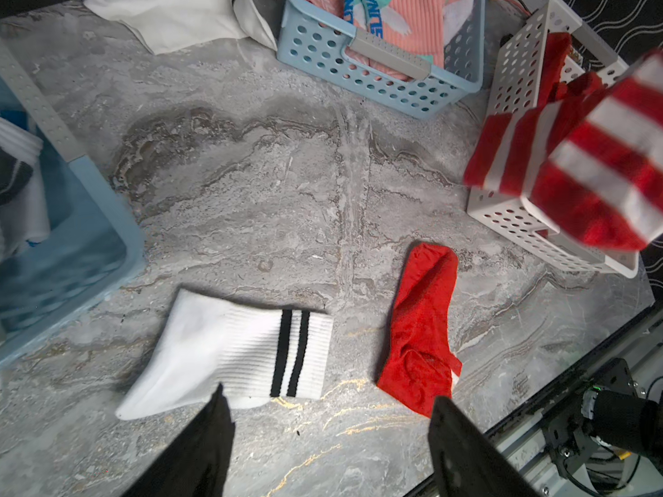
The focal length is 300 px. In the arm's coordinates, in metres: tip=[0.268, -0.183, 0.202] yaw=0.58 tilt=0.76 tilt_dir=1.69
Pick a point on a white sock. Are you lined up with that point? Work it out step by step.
White sock: pixel (244, 347)
Going straight down, the gripper lands at: (251, 348)
Offset right in the image: about -0.005 m
Offset up in the image: about 0.001 m
Image right, in the arm's axes = (cos(yaw), sin(yaw)) = (cos(0.58), sin(0.58)) = (0.836, 0.548)
Image up, in the arm's axes = (-sin(yaw), cos(yaw)) = (-0.548, 0.836)
Move = offset right * image right + offset up * image up = -0.005 * (0.836, 0.548) + 0.001 * (-0.548, 0.836) = (-0.005, -0.002) m
Goal = tip + move = (0.268, -0.183) + (-0.005, -0.002) = (0.263, -0.185) m
Distance to move = sqrt((-0.005)^2 + (-0.002)^2) = 0.005 m
Lined up (within 0.02 m)? 0.005 < 0.02, so yes
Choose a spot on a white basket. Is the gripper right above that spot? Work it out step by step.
White basket: pixel (511, 216)
Going straight down, the gripper lands at: (251, 348)
Offset right in the image: about 0.281 m
Offset up in the image: about 0.127 m
Image right, in the arm's axes = (cos(yaw), sin(yaw)) = (cos(0.58), sin(0.58)) = (0.836, 0.548)
Image up, in the arm's axes = (-sin(yaw), cos(yaw)) = (-0.548, 0.836)
Move = offset right * image right + offset up * image up = 0.281 * (0.836, 0.548) + 0.127 * (-0.548, 0.836) = (0.165, 0.260) m
Goal = tip + move = (0.268, -0.183) + (0.165, 0.260) = (0.433, 0.077) m
Distance to move = sqrt(0.165^2 + 0.260^2) = 0.308 m
Lined up (within 0.02 m)? 0.308 >= 0.02, so no
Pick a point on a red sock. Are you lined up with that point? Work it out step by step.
Red sock: pixel (421, 366)
Going straight down, the gripper lands at: (251, 348)
Offset right in the image: about 0.167 m
Offset up in the image: about -0.024 m
Image right, in the arm's axes = (cos(yaw), sin(yaw)) = (cos(0.58), sin(0.58)) = (0.836, 0.548)
Image up, in the arm's axes = (-sin(yaw), cos(yaw)) = (-0.548, 0.836)
Move = offset right * image right + offset up * image up = 0.167 * (0.836, 0.548) + (-0.024) * (-0.548, 0.836) = (0.153, 0.071) m
Goal = tip + move = (0.268, -0.183) + (0.153, 0.071) = (0.421, -0.112) m
Distance to move = sqrt(0.153^2 + 0.071^2) = 0.169 m
Lined up (within 0.02 m)? 0.169 >= 0.02, so no
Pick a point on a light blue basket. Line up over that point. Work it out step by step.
Light blue basket: pixel (316, 36)
Going straight down, the gripper lands at: (251, 348)
Offset right in the image: about 0.040 m
Offset up in the image: about 0.260 m
Image right, in the arm's axes = (cos(yaw), sin(yaw)) = (cos(0.58), sin(0.58)) = (0.836, 0.548)
Image up, in the arm's axes = (-sin(yaw), cos(yaw)) = (-0.548, 0.836)
Move = offset right * image right + offset up * image up = 0.040 * (0.836, 0.548) + 0.260 * (-0.548, 0.836) = (-0.109, 0.239) m
Goal = tip + move = (0.268, -0.183) + (-0.109, 0.239) = (0.159, 0.056) m
Distance to move = sqrt((-0.109)^2 + 0.239^2) = 0.263 m
Lined up already (within 0.02 m)? 0.263 >= 0.02, so no
